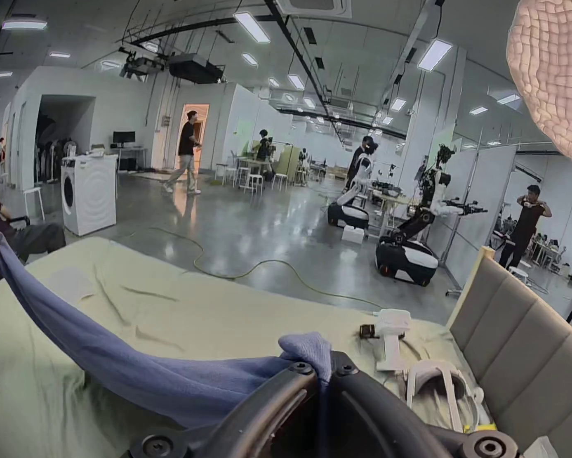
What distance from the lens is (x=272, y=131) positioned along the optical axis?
6786 millimetres

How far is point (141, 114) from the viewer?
601.2cm

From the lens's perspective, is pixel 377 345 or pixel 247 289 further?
pixel 247 289

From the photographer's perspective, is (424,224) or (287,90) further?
(287,90)

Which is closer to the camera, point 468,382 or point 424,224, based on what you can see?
point 468,382

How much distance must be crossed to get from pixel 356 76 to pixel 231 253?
6.551 metres

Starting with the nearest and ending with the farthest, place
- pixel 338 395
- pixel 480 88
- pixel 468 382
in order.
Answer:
pixel 338 395 → pixel 468 382 → pixel 480 88

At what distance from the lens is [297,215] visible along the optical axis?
413.2 centimetres

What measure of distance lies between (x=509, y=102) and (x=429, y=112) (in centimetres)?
286.0

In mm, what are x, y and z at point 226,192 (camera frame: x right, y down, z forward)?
(-1318, -808, 5075)

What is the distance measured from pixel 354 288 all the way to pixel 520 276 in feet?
8.094

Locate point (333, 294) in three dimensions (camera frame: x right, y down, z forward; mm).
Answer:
(387, 538, 1843)

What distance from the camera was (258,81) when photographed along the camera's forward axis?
6.569m

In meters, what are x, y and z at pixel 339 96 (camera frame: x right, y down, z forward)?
(1.505, -4.221, 6.570)

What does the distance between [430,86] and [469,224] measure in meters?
4.209

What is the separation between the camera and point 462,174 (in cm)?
268.7

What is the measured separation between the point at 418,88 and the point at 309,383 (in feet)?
21.631

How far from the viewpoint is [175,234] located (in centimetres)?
256.3

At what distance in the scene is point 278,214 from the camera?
397.8cm

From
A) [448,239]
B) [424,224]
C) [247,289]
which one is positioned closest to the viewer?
[247,289]

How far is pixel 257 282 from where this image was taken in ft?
6.126

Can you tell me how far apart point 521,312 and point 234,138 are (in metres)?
7.364

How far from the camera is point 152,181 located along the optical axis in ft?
17.433
